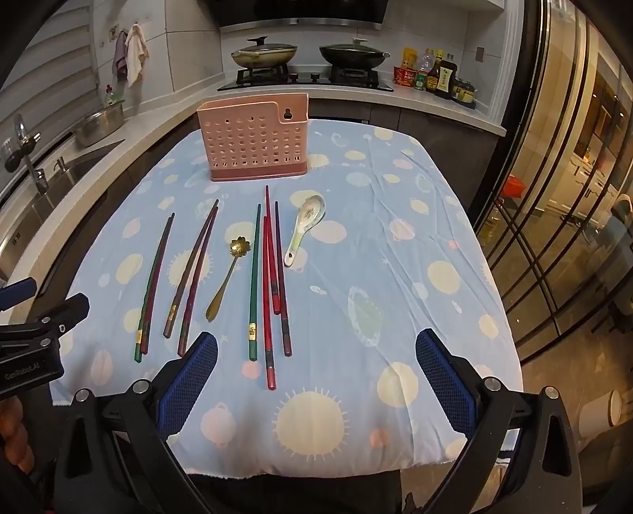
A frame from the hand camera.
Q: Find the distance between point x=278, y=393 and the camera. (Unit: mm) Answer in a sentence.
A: Point x=278, y=393 sits 204mm from the camera.
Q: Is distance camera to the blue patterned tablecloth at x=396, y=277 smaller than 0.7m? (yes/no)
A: Yes.
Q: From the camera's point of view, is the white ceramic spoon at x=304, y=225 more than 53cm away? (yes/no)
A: No.
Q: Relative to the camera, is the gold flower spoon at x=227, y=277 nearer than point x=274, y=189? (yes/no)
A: Yes.
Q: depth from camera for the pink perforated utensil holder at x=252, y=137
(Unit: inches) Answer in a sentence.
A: From the lens, the pink perforated utensil holder at x=252, y=137 is about 14.0in away.
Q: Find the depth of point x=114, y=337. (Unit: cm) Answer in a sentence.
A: The distance between the lens and point x=114, y=337 is 21.6cm.
